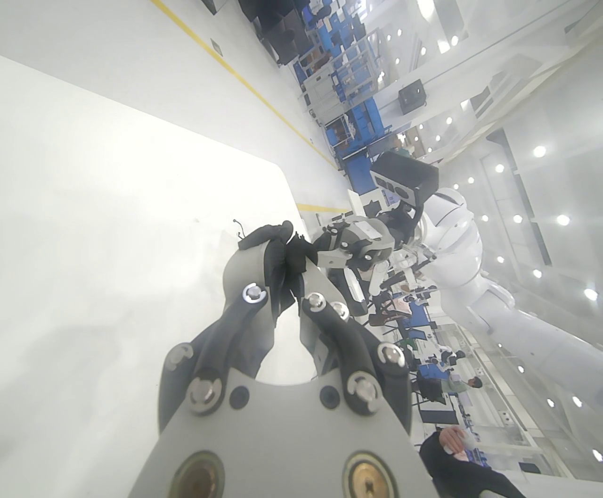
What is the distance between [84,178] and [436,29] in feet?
30.41

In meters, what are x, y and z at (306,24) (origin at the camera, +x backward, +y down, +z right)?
(-3.872, -4.113, 0.312)

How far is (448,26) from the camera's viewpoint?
5.77m

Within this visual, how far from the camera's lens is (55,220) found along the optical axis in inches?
7.97

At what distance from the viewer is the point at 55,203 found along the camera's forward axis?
20.7cm

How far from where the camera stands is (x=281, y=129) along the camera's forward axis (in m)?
2.96

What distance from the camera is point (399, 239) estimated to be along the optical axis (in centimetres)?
29.3

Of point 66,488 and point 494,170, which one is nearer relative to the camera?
point 66,488

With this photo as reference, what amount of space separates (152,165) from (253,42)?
4007 millimetres

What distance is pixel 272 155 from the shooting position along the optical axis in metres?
2.40

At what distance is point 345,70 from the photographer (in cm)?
526.5

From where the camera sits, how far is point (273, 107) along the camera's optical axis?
2.98m

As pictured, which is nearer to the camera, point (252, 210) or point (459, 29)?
point (252, 210)

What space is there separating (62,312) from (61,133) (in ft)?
0.64

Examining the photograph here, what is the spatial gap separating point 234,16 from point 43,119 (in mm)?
3886

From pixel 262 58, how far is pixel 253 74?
0.90 meters

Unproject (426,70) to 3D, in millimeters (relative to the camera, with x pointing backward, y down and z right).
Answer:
(-5594, -4712, 3640)

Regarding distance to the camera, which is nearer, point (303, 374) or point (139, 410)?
point (139, 410)

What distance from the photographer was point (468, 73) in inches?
216.16

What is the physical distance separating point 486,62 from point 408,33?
2246 mm

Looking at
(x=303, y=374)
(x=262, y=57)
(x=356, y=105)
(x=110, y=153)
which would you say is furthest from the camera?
(x=356, y=105)

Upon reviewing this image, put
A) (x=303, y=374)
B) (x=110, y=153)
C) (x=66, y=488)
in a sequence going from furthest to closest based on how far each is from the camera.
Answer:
(x=303, y=374)
(x=110, y=153)
(x=66, y=488)

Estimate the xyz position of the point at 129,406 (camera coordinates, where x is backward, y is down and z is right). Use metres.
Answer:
(-0.204, 0.154, -0.155)
